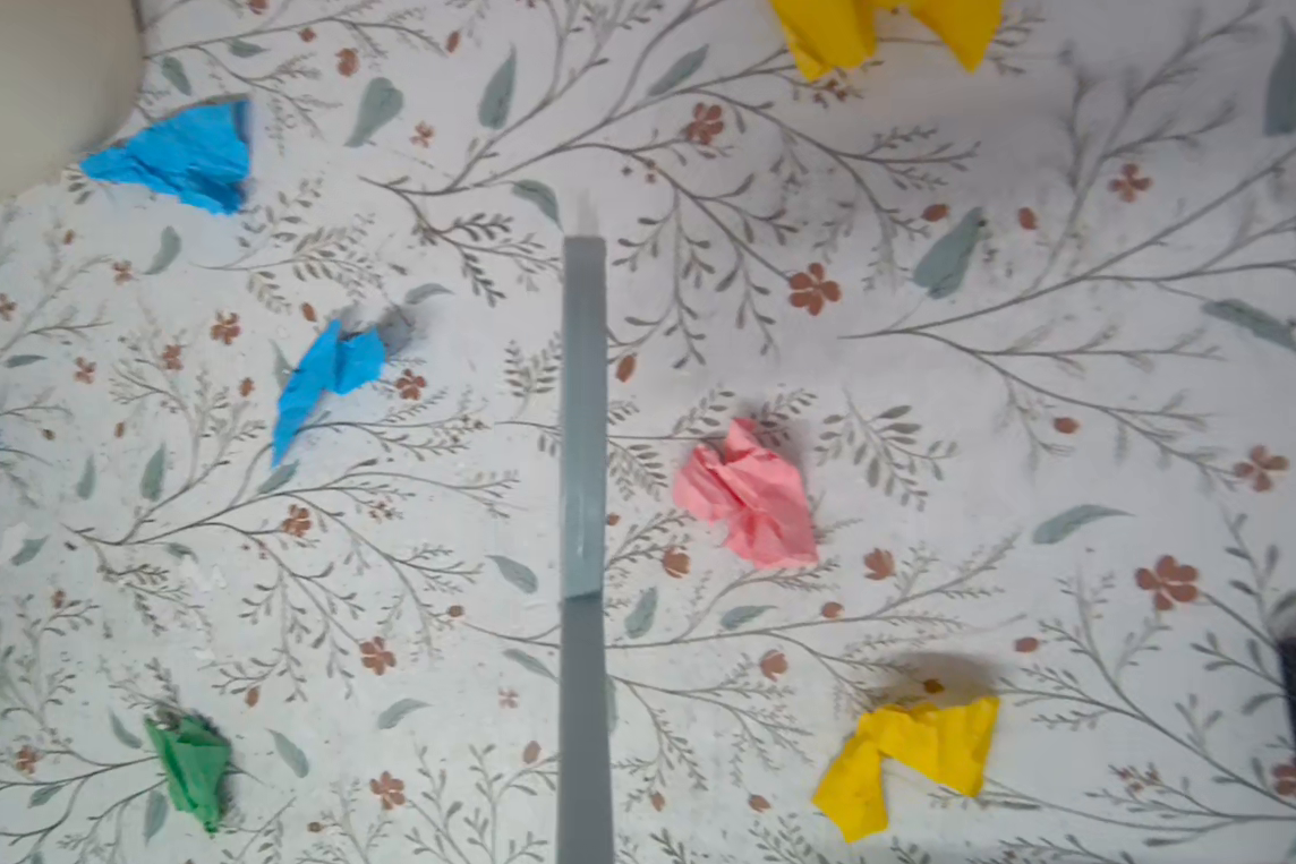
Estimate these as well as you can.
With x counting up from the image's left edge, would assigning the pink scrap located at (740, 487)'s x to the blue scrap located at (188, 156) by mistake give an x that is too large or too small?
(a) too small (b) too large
b
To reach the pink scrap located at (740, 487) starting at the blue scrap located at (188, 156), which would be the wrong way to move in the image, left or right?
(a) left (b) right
a
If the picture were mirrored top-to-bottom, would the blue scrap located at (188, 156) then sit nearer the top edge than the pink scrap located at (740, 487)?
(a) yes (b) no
b
